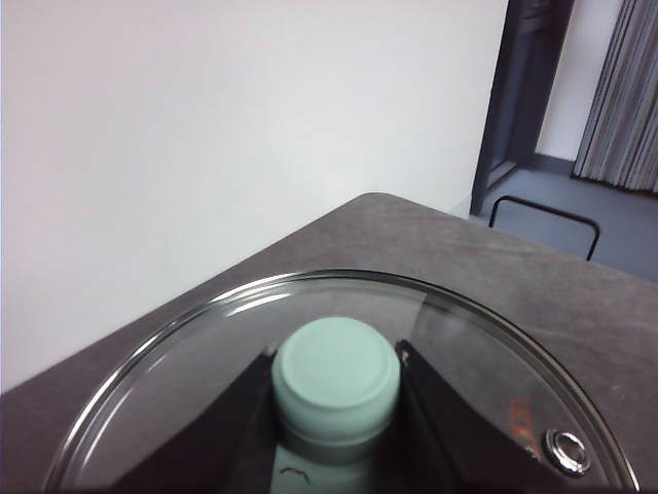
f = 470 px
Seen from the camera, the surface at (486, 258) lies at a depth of 0.796 m.
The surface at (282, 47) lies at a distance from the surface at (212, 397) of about 0.620 m.
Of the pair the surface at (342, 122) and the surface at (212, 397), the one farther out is the surface at (342, 122).
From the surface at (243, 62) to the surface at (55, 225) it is 0.310 m.
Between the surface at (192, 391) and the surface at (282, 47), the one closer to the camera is the surface at (192, 391).
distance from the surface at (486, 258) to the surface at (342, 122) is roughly 0.353 m
